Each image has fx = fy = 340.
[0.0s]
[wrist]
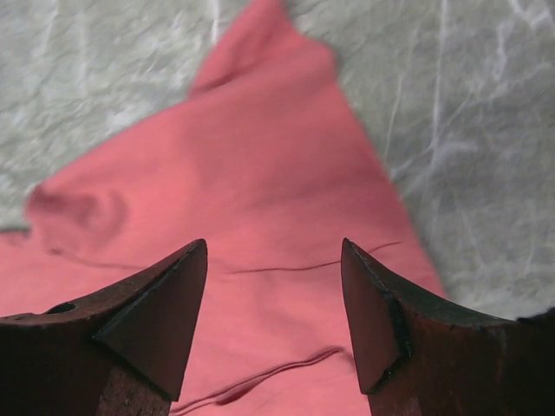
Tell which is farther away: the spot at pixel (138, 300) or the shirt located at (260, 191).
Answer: The shirt located at (260, 191)
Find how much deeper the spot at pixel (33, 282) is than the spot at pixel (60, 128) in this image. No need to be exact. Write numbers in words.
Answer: Thirty-two millimetres
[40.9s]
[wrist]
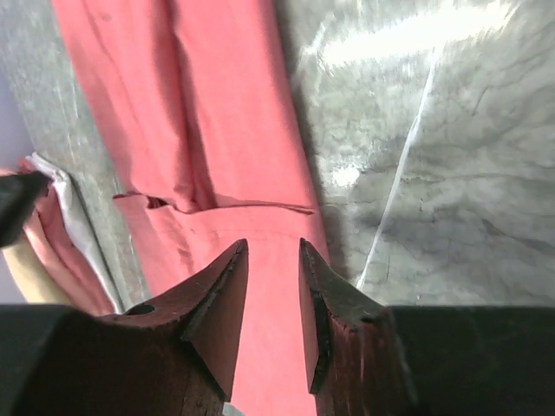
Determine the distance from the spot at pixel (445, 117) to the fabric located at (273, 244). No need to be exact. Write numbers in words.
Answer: One hundred nine millimetres
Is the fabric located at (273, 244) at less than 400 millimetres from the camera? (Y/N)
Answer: Y
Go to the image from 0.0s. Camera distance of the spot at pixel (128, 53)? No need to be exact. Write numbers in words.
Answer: One hundred eighty-four millimetres
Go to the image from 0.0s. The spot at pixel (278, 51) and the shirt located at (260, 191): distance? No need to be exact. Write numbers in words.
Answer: Seventy-five millimetres
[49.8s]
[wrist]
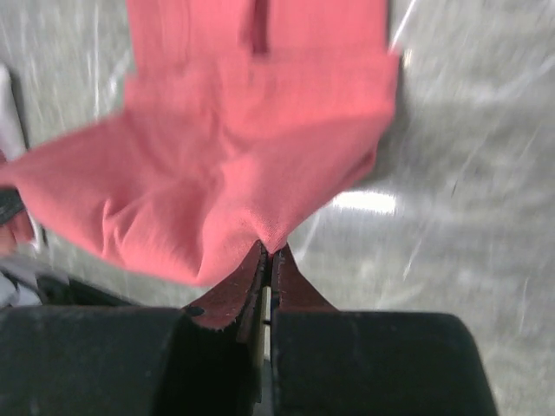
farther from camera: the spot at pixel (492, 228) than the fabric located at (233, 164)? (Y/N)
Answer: N
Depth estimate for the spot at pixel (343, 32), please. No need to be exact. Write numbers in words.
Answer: Two hundred twenty millimetres
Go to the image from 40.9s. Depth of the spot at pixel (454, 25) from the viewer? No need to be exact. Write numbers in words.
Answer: One hundred three millimetres
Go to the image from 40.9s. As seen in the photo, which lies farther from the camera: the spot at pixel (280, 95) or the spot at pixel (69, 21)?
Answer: The spot at pixel (69, 21)
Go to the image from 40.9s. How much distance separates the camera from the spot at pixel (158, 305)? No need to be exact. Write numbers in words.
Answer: Seventy-eight millimetres
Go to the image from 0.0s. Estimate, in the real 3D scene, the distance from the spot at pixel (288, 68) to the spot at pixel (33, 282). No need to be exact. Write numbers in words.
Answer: Two hundred twenty-one millimetres
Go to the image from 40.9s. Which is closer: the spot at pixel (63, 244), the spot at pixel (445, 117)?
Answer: The spot at pixel (445, 117)
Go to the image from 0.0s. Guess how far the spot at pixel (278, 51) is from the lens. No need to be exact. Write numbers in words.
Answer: One hundred seventy-five millimetres
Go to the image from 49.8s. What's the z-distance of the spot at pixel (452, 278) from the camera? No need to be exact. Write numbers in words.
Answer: Two hundred thirty-one millimetres
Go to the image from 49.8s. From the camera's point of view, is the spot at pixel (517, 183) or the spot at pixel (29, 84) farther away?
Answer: The spot at pixel (29, 84)
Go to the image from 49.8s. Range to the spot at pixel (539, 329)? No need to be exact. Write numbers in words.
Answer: Two hundred twelve millimetres
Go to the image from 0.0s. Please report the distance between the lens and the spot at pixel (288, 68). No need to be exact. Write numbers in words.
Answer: One hundred seventy-six millimetres
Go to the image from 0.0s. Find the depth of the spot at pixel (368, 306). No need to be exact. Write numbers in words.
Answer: Ninety-eight millimetres
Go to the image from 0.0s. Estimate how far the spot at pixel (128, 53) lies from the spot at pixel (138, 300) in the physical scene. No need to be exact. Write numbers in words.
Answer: One hundred fifty-four millimetres
